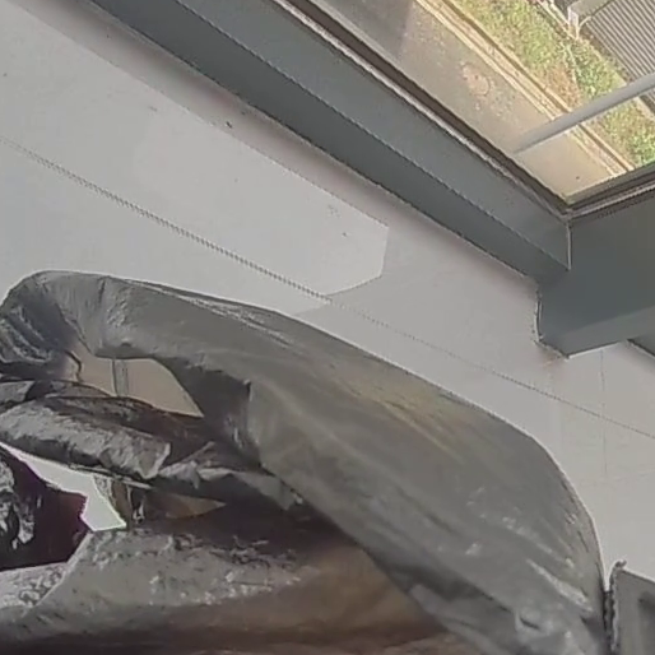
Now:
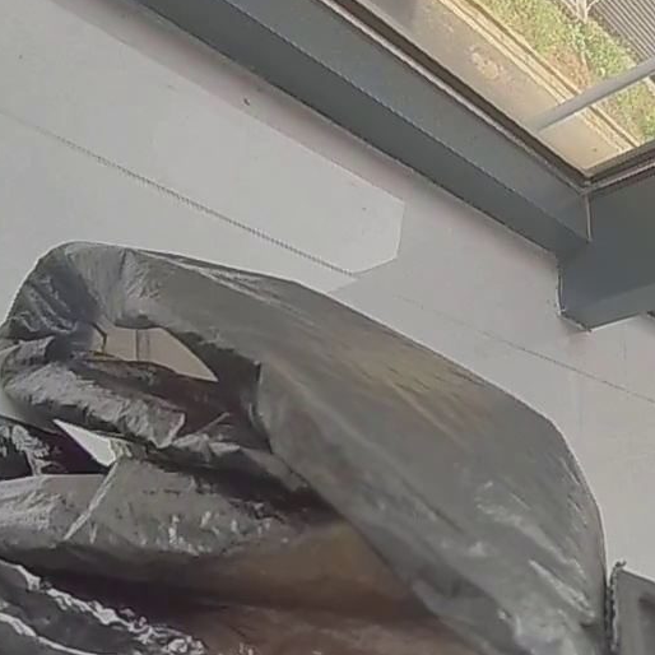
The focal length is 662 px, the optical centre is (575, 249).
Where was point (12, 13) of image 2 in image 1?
out of view
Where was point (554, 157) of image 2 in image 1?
[536, 183]
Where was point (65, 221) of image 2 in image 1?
[43, 246]
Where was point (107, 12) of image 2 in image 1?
[91, 29]
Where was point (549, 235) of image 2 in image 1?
[530, 261]
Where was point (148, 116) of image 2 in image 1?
[129, 136]
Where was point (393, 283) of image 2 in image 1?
[373, 309]
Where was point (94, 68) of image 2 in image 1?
[77, 86]
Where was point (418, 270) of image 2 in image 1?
[399, 295]
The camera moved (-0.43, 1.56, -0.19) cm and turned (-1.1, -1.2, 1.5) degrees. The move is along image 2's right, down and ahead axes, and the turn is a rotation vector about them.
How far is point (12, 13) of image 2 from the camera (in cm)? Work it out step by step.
In image 1: out of view, so can't triangulate
Depth by eye ≈ 34.8 cm
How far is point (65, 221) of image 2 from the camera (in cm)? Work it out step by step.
In image 1: (43, 246)
Lens distortion: too large to triangulate
Depth by eye ≈ 35.7 cm
